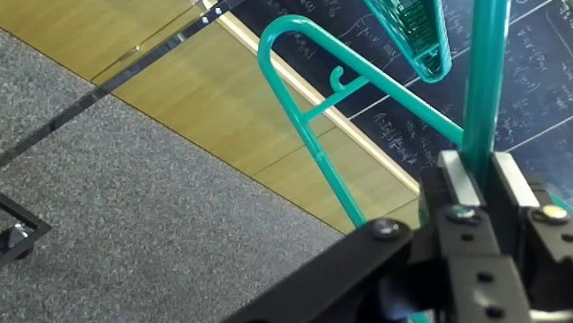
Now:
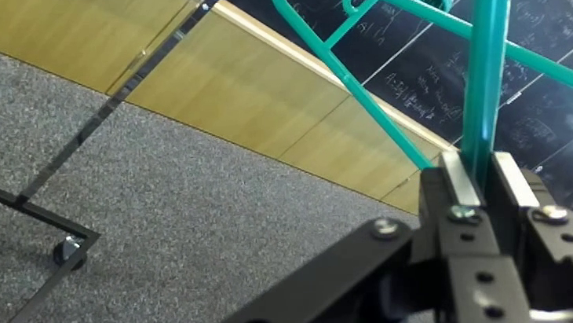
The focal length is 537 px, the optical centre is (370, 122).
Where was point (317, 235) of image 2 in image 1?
[277, 261]
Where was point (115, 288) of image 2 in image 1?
[56, 285]
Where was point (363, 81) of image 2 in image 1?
[352, 115]
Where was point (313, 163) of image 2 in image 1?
[287, 186]
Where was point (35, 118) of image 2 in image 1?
[12, 94]
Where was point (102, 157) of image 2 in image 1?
[72, 146]
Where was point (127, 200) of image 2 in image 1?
[89, 194]
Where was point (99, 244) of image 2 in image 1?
[49, 236]
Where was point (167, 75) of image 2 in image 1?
[157, 74]
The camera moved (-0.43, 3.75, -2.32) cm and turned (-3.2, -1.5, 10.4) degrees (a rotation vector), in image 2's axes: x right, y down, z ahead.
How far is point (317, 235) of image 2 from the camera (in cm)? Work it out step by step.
Match in image 1: (277, 261)
Lens distortion: small
Without the rotation = (277, 261) rotated by (3.2, 1.5, -10.4) degrees = (316, 242)
Shift in y = 242 - 235 = 7 px, too small to triangulate
Estimated depth: about 298.8 cm
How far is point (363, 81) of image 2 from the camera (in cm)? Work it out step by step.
Match in image 1: (352, 115)
Lens distortion: small
Without the rotation = (352, 115) rotated by (3.2, 1.5, -10.4) degrees = (362, 87)
Shift in y = 87 - 81 = 6 px, too small to triangulate
Estimated depth: about 299.8 cm
